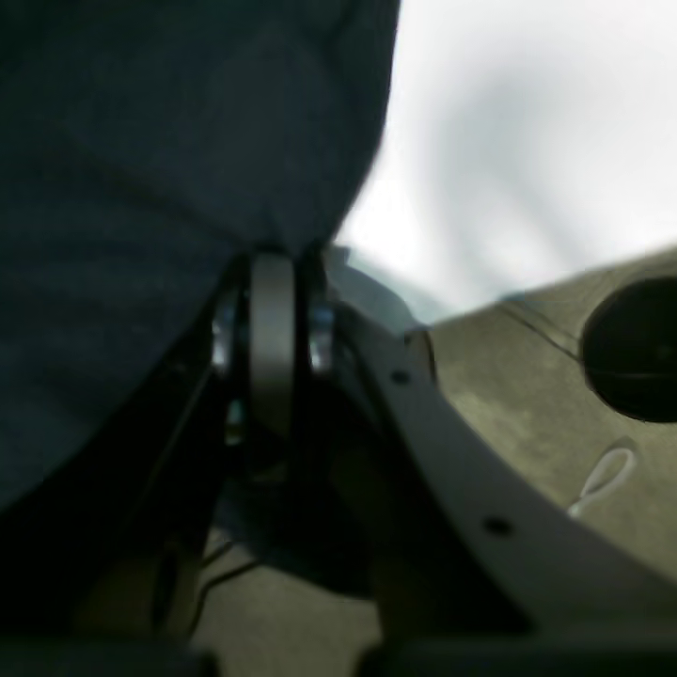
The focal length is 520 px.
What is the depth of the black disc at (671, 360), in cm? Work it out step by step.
True size ~ 21.4 cm
Edges: (671, 277), (671, 421)
Size in the image = 421 - 277 = 144 px
Distance from the camera = focal length * true size / size in the image = 520 * 21.4 / 144 = 77.3 cm
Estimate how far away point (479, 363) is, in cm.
83.7
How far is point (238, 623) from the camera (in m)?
1.19
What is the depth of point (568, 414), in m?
0.82
